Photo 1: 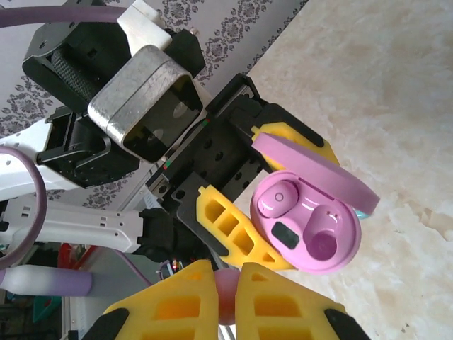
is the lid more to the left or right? Right.
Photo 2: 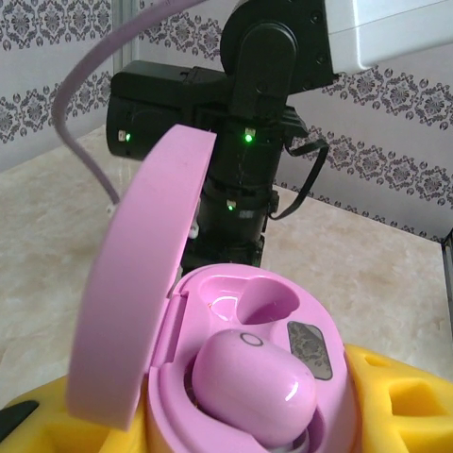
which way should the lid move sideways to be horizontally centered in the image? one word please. Right.
